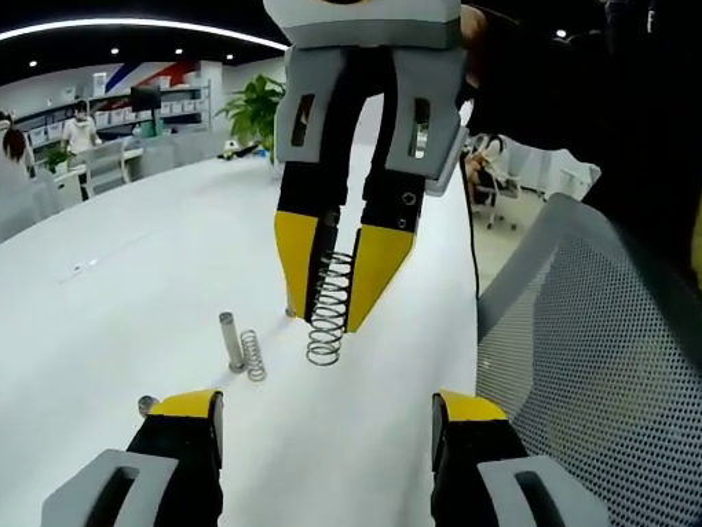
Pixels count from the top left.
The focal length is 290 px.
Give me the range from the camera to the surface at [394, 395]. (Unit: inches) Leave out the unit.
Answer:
8.5
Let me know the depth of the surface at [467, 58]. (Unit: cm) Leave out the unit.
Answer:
9.4
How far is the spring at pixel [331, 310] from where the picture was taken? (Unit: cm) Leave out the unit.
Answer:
12.4
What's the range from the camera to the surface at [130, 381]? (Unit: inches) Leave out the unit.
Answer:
7.4
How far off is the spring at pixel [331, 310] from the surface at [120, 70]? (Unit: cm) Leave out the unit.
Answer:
625.4
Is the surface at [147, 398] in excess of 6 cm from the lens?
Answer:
yes
